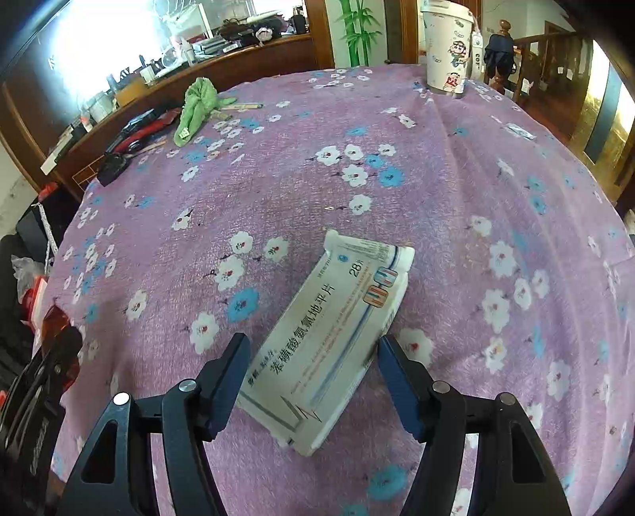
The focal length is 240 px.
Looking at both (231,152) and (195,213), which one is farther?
(231,152)

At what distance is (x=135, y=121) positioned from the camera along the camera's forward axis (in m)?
0.311

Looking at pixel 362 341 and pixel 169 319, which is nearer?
pixel 362 341

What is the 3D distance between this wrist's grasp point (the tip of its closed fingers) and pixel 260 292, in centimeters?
5.0

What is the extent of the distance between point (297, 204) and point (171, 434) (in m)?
0.173

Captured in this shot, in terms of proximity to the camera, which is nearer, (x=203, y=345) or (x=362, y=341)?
(x=362, y=341)

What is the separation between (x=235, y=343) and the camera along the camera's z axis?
0.103 meters

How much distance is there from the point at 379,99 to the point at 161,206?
1.058ft

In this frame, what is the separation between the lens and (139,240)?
20.2cm

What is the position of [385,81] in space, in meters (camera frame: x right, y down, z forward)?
(0.130, -0.348, 0.322)

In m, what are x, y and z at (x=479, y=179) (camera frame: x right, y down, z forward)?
(0.153, -0.087, 0.173)

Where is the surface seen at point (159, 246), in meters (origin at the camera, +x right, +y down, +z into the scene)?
(-0.141, -0.026, 0.191)

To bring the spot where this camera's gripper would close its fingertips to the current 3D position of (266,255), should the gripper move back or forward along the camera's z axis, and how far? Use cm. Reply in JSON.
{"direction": "forward", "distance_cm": 3.9}

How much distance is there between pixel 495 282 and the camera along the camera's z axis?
12.9cm

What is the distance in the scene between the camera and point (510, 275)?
0.419 feet

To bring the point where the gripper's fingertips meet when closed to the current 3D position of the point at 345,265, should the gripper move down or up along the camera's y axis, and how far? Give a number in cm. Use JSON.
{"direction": "up", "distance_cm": 4.1}

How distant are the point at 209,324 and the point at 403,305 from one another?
0.402 ft

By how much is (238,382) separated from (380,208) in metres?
0.152

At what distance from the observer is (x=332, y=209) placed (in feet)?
0.594

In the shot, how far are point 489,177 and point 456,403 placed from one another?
0.210 meters

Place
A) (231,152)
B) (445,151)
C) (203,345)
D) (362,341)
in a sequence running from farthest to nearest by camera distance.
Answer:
(231,152), (445,151), (203,345), (362,341)

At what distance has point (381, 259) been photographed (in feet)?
0.457

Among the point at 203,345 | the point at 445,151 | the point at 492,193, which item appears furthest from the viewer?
the point at 445,151

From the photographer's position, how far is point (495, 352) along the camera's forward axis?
11.0 centimetres

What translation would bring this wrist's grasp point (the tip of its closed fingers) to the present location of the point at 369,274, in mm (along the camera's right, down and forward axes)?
(31, -37, 8)

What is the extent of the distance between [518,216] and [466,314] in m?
0.110

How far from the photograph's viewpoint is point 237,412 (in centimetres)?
11.8
